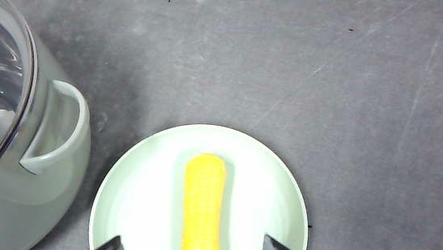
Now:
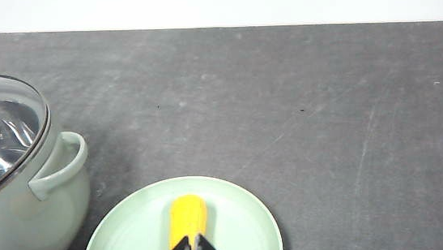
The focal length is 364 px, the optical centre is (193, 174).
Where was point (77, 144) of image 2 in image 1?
[74, 99]
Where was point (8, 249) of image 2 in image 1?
[5, 228]
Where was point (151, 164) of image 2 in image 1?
[160, 92]
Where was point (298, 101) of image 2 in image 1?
[348, 13]
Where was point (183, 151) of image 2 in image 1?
[199, 76]
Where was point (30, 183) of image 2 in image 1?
[22, 162]
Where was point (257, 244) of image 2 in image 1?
[278, 217]
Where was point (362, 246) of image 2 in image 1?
[390, 228]
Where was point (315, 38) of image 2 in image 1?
out of view
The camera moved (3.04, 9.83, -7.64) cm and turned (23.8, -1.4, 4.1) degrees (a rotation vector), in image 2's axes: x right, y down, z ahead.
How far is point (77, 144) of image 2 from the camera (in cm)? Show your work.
Match in image 1: (74, 99)
Lens distortion: small
Without the rotation = (74, 99) rotated by (-23.8, 1.4, -4.1) degrees = (84, 261)
Disparity in y = 261 - 144 = 117 px
Pixels from centre = 261 - 174 = 87 px
Depth = (focal length * move down - pixels from centre * move ahead) / disparity = (364 * 9.83 - 87 * (-7.64)) / 117 = (3578.12 - (-664.68)) / 117 = 4242.8 / 117 = 36.3 cm
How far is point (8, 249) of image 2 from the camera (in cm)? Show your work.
Match in image 1: (5, 228)
Lens distortion: small
Without the rotation = (5, 228) rotated by (-23.8, 1.4, -4.1) degrees = (-5, 418)
Disparity in y = 418 - 249 = 169 px
Pixels from centre = 418 - 174 = 244 px
Depth = (focal length * move down - pixels from centre * move ahead) / disparity = (364 * 9.83 - 244 * (-7.64)) / 169 = (3578.12 - (-1864.16)) / 169 = 5442.28 / 169 = 32.2 cm
